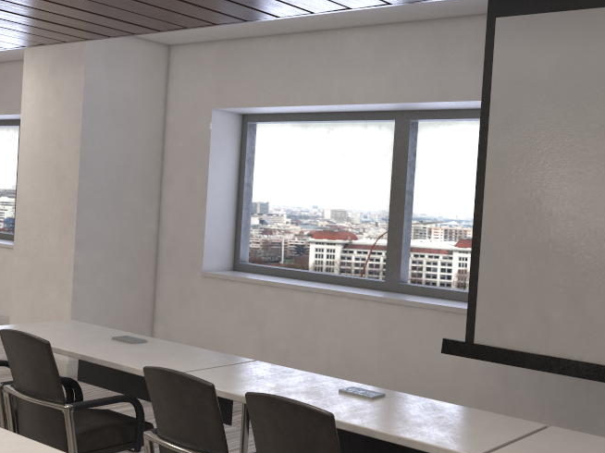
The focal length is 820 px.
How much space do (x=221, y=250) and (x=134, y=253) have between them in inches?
30.4

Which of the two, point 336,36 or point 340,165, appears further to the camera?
point 340,165

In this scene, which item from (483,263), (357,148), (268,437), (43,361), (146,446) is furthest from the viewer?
(357,148)

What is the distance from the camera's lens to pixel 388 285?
642 centimetres

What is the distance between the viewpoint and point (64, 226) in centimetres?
706

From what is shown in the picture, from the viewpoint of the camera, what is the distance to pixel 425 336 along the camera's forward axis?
18.9 ft

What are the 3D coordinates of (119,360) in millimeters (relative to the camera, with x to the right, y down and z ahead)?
(-845, 621, 3877)

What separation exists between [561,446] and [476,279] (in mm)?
2072

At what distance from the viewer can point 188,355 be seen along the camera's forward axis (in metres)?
4.08

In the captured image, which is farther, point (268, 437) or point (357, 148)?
point (357, 148)

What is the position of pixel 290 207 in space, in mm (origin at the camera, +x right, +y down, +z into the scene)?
(-98, -164, 7153)

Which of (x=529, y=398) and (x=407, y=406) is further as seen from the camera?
(x=529, y=398)

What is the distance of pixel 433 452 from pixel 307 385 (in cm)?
92

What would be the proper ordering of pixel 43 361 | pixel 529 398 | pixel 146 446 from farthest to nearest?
pixel 529 398 > pixel 43 361 > pixel 146 446

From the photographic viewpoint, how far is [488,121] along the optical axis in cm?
477

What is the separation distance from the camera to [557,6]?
14.8 ft

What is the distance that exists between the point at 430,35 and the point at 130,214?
10.4 ft

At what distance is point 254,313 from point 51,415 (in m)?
3.26

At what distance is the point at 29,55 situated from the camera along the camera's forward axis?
7449 millimetres

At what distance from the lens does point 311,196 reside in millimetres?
7011

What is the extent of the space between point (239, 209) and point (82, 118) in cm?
155

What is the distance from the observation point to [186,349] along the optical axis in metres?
4.22

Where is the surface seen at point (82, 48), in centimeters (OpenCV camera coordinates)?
(-181, -147, 694)
